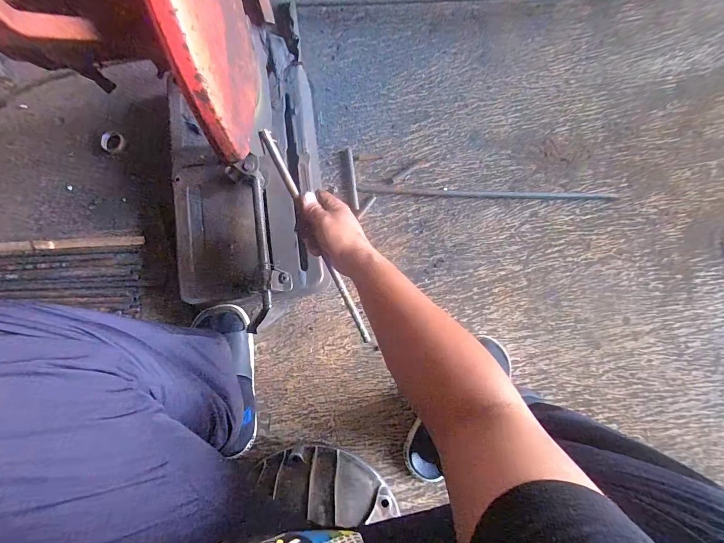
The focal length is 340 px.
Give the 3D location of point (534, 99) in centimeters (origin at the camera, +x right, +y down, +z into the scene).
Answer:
(34.6, -34.5, 68.8)

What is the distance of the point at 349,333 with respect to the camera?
646 mm

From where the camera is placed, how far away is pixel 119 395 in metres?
0.29

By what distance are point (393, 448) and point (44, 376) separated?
0.53 metres

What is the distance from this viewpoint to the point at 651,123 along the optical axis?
0.67 meters

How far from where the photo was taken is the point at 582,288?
64.3cm

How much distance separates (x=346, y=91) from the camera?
0.70m

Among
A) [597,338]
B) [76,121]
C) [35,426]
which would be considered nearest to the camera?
[35,426]

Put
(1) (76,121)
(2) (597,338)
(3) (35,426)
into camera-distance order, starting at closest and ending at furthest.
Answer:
(3) (35,426)
(2) (597,338)
(1) (76,121)

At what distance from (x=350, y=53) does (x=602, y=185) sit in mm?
566

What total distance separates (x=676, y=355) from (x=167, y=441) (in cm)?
81.8

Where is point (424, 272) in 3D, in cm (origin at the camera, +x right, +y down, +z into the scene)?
(11.9, 0.3, 65.3)

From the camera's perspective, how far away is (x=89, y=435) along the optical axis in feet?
0.89

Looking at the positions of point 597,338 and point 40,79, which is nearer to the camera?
point 597,338

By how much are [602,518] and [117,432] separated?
355 millimetres

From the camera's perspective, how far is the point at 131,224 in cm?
67.8

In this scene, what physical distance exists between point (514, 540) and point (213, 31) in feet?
1.29

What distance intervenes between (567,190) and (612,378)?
358 millimetres

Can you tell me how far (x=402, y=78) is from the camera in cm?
70.2

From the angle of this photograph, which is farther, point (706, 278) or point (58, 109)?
point (58, 109)

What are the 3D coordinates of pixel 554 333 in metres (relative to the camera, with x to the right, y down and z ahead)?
(0.361, 0.116, 0.642)

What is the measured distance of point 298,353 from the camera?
0.65 m
